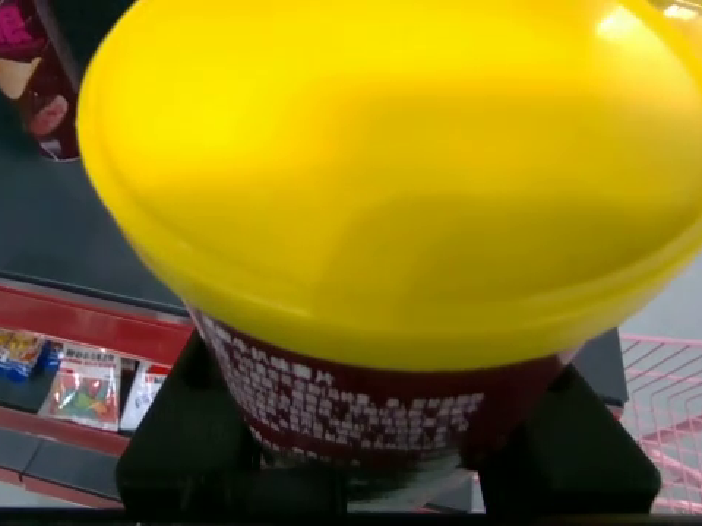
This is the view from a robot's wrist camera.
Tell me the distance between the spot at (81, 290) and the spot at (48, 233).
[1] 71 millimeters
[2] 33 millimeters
[1] 71 millimeters
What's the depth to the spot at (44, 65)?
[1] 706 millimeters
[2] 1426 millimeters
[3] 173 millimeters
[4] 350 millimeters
[4] 350 millimeters
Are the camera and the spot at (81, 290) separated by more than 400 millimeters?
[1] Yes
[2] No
[2] No
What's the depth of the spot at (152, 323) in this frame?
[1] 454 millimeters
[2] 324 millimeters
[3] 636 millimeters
[2] 324 millimeters
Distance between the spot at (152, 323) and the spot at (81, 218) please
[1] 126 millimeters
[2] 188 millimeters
[1] 126 millimeters
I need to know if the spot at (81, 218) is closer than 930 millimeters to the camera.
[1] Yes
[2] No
[1] Yes
